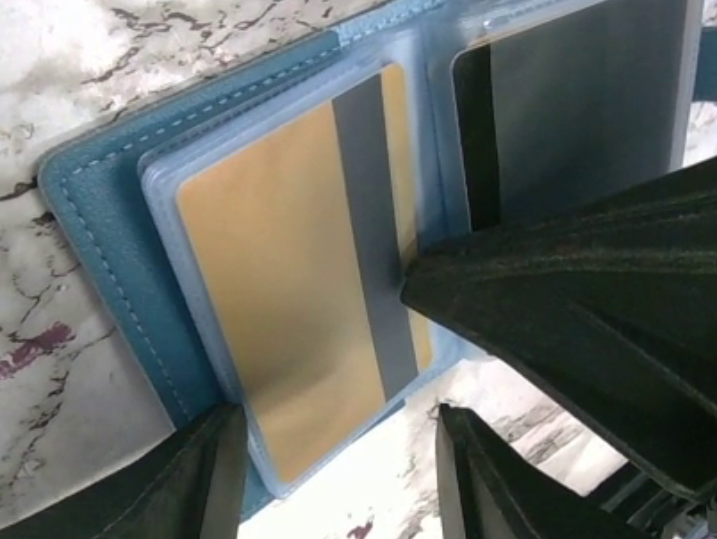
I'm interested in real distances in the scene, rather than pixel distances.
<question>Based on this photo, what's the distance between point (448, 379) and point (209, 357)?</question>
<answer>approximately 9.0 cm</answer>
<question>which is nearer, point (407, 95) or point (448, 379)</question>
<answer>point (407, 95)</answer>
<question>How far back from the lens is point (84, 377)?</question>
<answer>approximately 13.1 cm</answer>
<question>Taking point (309, 134) as the reference, how far behind it is point (657, 99) in depth?</question>
<answer>approximately 3.5 cm</answer>
